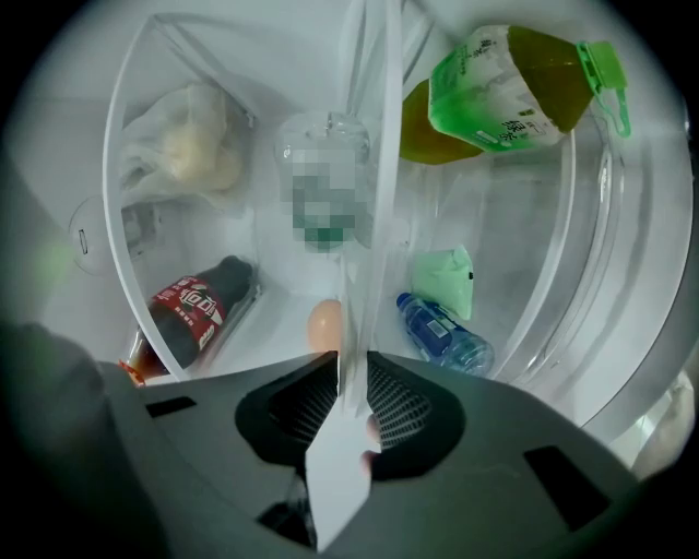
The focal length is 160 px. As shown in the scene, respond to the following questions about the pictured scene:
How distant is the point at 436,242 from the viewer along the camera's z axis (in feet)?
1.164

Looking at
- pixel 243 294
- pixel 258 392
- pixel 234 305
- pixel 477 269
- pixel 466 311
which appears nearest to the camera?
pixel 258 392

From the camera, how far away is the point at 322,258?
1.215 feet

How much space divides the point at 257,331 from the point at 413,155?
1.323ft

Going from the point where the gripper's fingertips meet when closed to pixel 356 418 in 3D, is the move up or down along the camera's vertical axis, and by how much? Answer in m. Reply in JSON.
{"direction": "down", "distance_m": 0.103}

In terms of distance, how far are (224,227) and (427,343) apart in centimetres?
45.4

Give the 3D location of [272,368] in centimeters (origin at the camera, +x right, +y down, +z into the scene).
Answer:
(-3.9, 4.7, 7.3)

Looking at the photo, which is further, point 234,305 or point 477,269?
point 477,269

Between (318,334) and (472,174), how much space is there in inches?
17.03

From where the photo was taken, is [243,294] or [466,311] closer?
[466,311]

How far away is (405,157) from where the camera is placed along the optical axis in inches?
9.37

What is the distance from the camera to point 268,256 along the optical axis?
1.172ft

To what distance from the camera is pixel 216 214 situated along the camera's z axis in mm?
302

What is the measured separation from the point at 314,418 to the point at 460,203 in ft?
1.411

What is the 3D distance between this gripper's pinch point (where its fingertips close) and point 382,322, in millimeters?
224

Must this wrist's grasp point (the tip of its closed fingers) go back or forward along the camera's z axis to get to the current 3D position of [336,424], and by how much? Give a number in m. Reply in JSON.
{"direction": "forward", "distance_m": 0.038}

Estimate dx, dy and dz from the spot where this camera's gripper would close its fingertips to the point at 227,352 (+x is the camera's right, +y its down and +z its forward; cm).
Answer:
(-18.8, 6.7, 10.8)

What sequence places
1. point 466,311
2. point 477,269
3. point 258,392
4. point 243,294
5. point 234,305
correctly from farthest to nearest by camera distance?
point 477,269 > point 243,294 > point 234,305 > point 466,311 > point 258,392

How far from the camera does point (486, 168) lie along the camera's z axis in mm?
278

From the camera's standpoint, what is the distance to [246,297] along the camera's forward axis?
0.318 m

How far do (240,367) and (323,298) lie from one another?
239 mm

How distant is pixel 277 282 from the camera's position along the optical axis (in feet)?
1.265

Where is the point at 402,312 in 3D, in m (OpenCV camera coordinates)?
(0.098, 0.067, 0.297)

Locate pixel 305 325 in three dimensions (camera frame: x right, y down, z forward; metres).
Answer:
(-0.086, 0.095, 0.305)

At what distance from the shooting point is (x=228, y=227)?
31.9 centimetres

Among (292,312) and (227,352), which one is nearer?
(227,352)

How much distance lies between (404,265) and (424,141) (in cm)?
25.9
